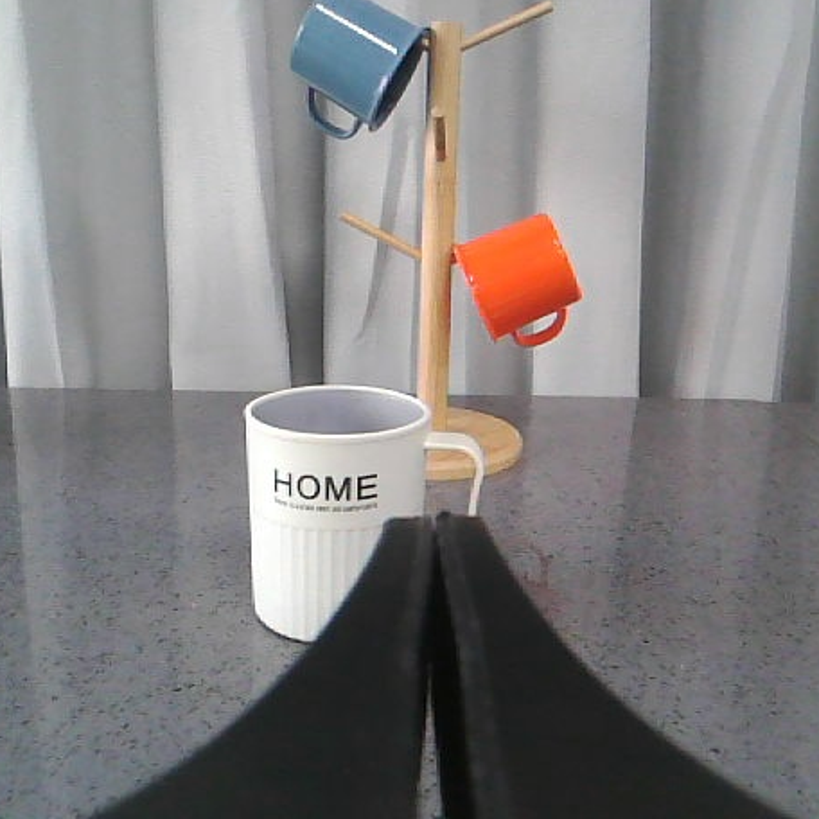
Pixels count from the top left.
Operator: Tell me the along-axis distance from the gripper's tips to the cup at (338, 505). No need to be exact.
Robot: 22 cm
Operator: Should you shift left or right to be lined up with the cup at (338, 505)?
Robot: left
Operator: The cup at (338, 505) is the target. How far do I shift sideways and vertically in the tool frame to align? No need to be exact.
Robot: left by 4 cm, then down by 11 cm
